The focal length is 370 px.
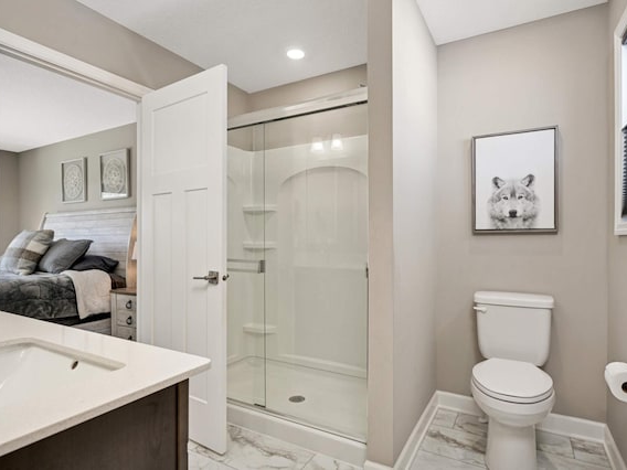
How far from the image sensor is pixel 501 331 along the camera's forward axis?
2088mm

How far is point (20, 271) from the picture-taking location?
12.6 ft

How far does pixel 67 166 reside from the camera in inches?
190

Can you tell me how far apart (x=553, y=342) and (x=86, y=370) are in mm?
2301

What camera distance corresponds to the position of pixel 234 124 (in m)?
2.68

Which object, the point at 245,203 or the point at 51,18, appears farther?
the point at 245,203

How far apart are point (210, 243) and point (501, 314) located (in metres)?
1.67

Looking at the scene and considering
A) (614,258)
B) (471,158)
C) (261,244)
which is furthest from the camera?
(261,244)

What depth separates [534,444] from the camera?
5.69ft

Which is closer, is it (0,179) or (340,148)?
(340,148)

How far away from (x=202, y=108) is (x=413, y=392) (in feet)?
6.19

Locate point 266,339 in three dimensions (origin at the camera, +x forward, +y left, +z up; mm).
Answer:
(2753, 345, -770)

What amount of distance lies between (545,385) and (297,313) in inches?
63.5

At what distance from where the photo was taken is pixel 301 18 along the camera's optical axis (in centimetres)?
225

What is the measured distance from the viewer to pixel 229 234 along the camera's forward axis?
8.99 ft

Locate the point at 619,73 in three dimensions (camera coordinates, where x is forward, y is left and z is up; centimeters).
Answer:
(176, -148, 78)

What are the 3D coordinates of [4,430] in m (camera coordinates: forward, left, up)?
(0.57, 0.47, -0.30)

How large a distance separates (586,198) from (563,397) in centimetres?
115

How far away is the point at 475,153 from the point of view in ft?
7.53

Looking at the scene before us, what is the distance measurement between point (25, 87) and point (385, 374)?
12.7 feet

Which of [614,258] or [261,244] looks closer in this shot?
[614,258]

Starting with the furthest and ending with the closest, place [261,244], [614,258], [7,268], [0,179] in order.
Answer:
1. [0,179]
2. [7,268]
3. [261,244]
4. [614,258]

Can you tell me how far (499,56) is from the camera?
2241 millimetres
